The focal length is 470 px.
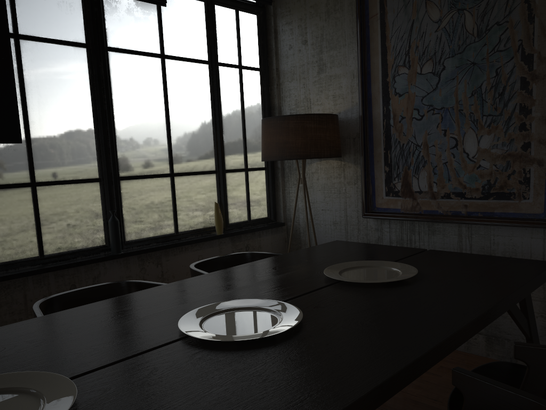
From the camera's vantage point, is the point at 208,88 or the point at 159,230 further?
the point at 208,88

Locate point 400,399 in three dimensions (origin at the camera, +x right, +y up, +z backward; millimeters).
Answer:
(877, -1235, -3259)

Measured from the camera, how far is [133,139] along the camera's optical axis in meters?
3.98

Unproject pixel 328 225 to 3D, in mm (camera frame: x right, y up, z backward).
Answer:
(568, -48, -4821)

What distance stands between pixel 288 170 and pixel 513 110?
232 centimetres

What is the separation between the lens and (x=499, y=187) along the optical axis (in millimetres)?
3555

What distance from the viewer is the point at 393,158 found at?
4142 mm

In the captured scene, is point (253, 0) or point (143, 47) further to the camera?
point (253, 0)

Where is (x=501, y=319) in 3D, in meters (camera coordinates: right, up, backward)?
(1.80, -0.78, -3.73)

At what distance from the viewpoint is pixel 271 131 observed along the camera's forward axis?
4157mm

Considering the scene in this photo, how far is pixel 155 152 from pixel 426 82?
236cm

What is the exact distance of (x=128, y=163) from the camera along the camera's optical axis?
3.96 metres

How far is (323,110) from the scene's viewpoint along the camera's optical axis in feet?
15.4

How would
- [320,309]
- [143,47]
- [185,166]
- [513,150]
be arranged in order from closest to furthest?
[320,309] < [513,150] < [143,47] < [185,166]

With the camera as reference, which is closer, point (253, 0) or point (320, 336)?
point (320, 336)

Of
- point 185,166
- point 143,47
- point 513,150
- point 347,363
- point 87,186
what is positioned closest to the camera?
point 347,363

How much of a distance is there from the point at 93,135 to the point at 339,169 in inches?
89.4

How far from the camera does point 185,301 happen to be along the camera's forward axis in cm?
236

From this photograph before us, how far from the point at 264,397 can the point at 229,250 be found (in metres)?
3.34

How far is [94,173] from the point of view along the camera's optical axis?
12.3 ft

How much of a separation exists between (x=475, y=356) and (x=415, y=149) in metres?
1.78

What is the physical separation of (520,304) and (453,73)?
1894 mm

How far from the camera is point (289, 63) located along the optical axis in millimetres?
4919
